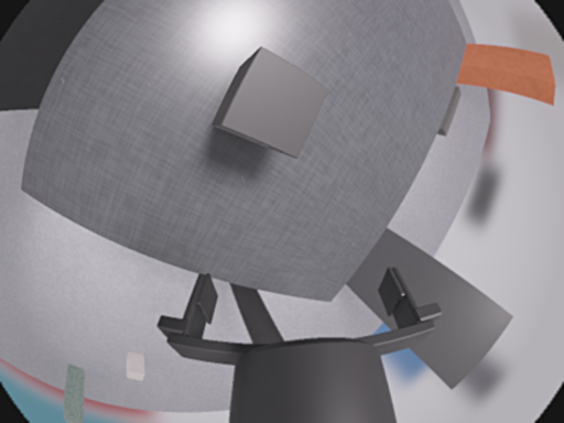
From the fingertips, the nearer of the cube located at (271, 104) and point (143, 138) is the cube located at (271, 104).
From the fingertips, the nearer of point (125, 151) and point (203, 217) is point (203, 217).
